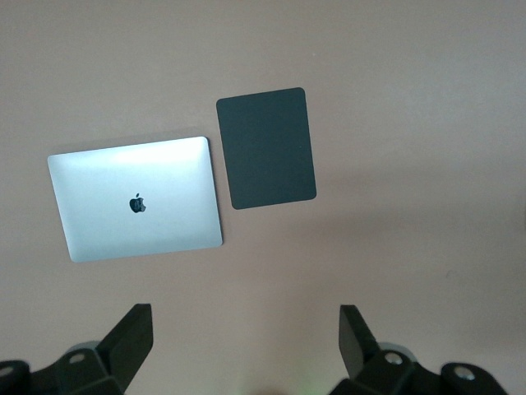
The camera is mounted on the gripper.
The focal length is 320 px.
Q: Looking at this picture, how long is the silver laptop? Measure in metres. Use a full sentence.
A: Based on the photo, the length of the silver laptop is estimated at 0.304 m.
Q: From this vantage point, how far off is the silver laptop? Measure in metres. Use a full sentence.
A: Along the camera's viewing axis, the silver laptop is 0.608 m out.
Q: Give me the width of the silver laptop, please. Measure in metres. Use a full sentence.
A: The physical width of the silver laptop comes out to 0.212 m.
